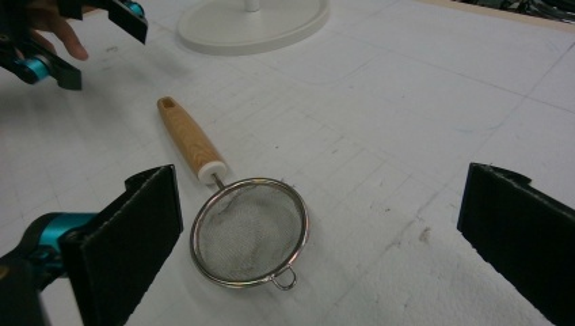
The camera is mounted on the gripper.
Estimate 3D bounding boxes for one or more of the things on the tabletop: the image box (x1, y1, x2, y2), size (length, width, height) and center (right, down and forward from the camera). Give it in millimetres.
- metal mesh strainer: [159, 98, 309, 289]; [194, 67, 21]; [-46, -2, 211] mm

